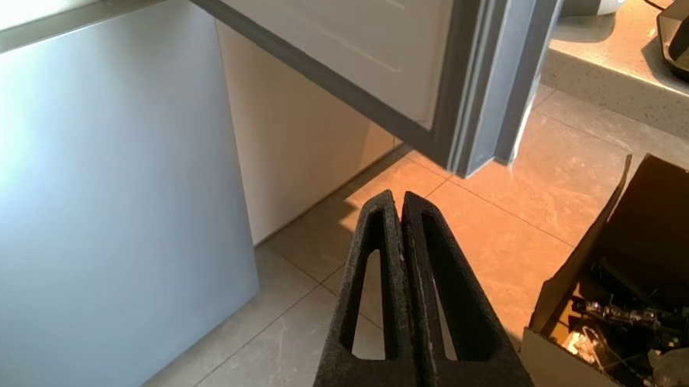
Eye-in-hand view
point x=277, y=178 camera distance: 116cm
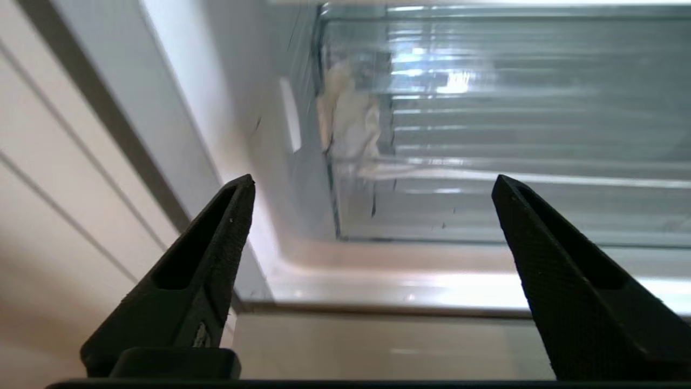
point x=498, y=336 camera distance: 23cm
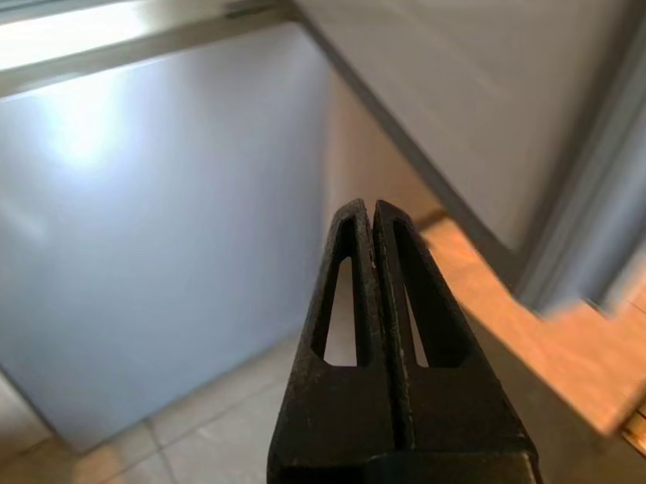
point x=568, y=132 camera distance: 28cm
